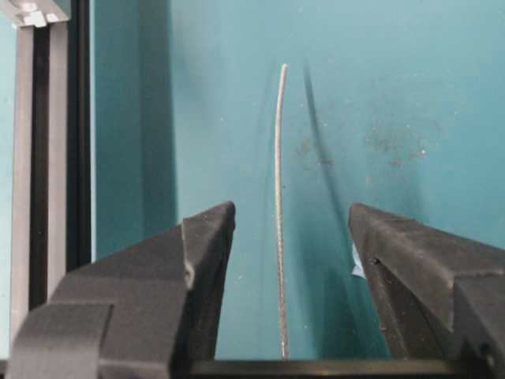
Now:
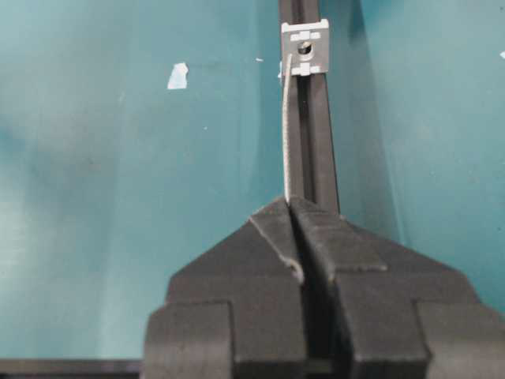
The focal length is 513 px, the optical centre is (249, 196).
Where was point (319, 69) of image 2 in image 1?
[56, 17]
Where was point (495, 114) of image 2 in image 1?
[300, 49]
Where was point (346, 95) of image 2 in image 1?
[133, 24]
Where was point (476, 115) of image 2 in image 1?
[278, 50]
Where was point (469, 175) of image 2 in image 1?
[258, 130]
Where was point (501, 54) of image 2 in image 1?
out of view
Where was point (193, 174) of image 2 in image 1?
out of view
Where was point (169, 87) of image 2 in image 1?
out of view
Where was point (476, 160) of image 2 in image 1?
[270, 110]
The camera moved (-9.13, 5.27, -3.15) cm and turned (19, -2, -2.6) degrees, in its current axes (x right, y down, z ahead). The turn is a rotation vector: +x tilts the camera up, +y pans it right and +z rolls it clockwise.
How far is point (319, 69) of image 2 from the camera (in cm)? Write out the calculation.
In image 1: (56, 17)
Lens distortion: small
Without the rotation = (56, 17) rotated by (-19, 2, 2.6) degrees = (91, 187)
Parallax in x = 91 − 319 = -228 px
Pixels from centre = 91 − 249 = -158 px
Depth = (focal length × move right − pixels from centre × move ahead) / parallax = (513 × (-9.13) − (-158) × (-3.15)) / (-228) = (-4683.69 − 497.7) / (-228) = -5181.39 / (-228) = 22.7 cm
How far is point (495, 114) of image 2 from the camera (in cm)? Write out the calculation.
In image 1: (300, 49)
Lens distortion: small
Without the rotation = (300, 49) rotated by (-19, 2, 2.6) degrees = (319, 225)
Parallax in x = 319 − 495 = -176 px
Pixels from centre = 319 − 249 = 70 px
Depth = (focal length × move right − pixels from centre × move ahead) / parallax = (513 × (-9.13) − 70 × (-3.15)) / (-176) = (-4683.69 − (-220.5)) / (-176) = -4463.19 / (-176) = 25.4 cm
